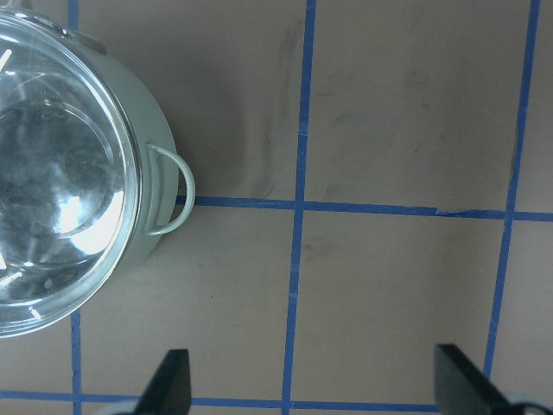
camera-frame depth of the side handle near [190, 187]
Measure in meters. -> Roughly 0.310m.
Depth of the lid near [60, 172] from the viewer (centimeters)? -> It's about 38.3cm away.
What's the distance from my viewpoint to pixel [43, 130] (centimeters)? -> The depth is 37.8cm.
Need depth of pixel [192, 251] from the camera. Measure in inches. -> I'd say 17.3in.
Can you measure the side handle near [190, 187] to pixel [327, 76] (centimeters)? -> About 20.1cm apart.
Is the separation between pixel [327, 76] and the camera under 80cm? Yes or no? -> yes
